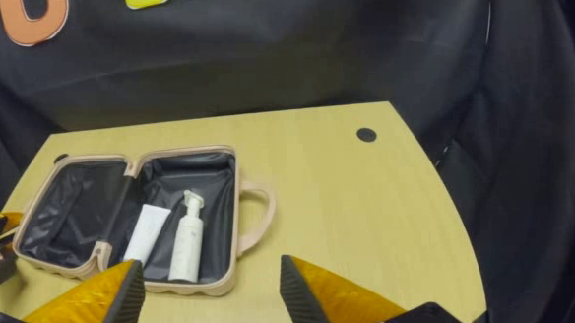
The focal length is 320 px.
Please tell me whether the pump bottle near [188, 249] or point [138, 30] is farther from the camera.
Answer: point [138, 30]
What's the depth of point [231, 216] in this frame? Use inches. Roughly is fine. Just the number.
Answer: 21
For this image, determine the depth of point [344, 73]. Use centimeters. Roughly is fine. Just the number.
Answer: 81
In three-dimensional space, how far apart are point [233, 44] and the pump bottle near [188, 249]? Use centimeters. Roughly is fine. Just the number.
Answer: 53
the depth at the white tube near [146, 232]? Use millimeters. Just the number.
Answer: 520
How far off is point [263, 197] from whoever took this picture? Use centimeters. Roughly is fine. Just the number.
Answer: 64
